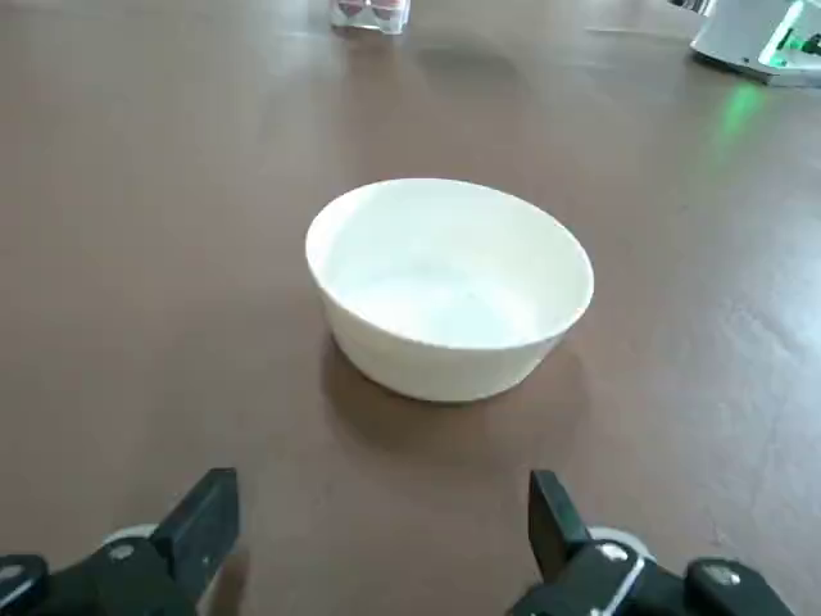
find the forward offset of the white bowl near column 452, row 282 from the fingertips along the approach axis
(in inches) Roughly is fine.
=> It's 4 inches.
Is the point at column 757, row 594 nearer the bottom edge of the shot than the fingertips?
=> Yes.
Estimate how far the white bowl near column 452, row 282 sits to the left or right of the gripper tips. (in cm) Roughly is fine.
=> For the white bowl near column 452, row 282: 3 centimetres right.
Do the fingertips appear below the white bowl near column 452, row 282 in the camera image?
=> Yes.
